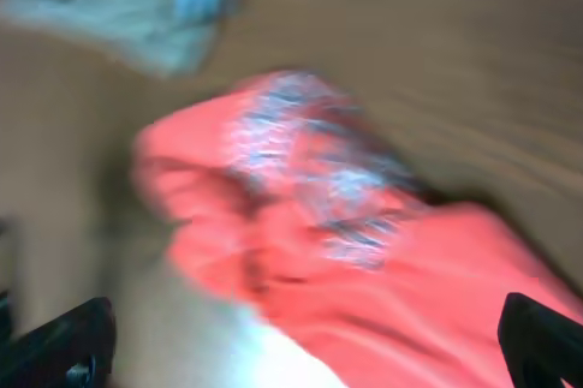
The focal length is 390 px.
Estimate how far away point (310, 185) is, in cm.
39.8
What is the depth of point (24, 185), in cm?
53.4
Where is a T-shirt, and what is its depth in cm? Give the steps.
Position in the image: (405, 318)
Edges: (298, 343), (421, 185)
Apparent size = sqrt((421 - 298)^2 + (343 - 185)^2) = 200 px
Physical size: about 20.1 cm
Distance from the camera = focal length * physical size / apparent size = 390 * 20.1 / 200 = 39.2 cm
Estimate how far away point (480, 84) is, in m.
0.36
